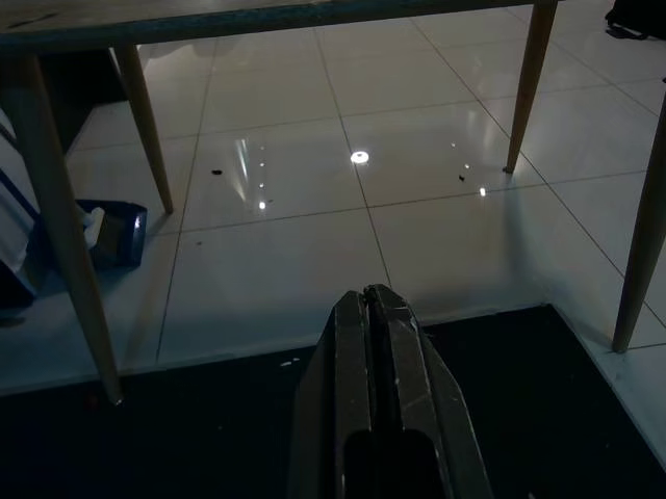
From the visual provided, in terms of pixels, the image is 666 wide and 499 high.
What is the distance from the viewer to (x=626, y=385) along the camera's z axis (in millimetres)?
845

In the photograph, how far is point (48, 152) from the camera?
0.560m

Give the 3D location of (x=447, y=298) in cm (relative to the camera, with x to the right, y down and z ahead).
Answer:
(25.3, 11.9, 101.1)

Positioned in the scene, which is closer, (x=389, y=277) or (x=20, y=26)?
(x=20, y=26)

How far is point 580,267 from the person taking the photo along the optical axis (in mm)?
1058

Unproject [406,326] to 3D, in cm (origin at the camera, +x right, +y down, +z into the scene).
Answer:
(1.3, 1.5, 8.4)

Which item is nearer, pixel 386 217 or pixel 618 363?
pixel 618 363

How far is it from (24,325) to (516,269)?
1205mm

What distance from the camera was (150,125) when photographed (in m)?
1.012

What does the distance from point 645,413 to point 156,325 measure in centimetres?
103.1

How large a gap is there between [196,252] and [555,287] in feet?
3.017

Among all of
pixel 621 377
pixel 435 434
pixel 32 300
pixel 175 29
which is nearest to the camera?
pixel 435 434

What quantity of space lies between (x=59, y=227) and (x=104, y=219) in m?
0.595

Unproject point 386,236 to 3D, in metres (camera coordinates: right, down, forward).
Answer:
(0.125, -0.033, 1.169)

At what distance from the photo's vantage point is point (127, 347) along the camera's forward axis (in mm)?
958

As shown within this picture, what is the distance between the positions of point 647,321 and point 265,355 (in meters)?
0.841

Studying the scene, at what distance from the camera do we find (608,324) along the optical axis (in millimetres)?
941

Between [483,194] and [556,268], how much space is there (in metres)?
0.319

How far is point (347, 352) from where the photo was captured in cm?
7.9

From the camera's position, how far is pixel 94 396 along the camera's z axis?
877 millimetres

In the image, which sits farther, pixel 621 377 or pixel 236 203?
pixel 236 203

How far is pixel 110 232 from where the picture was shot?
3.813ft

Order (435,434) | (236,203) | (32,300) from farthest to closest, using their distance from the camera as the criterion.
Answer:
(236,203)
(32,300)
(435,434)
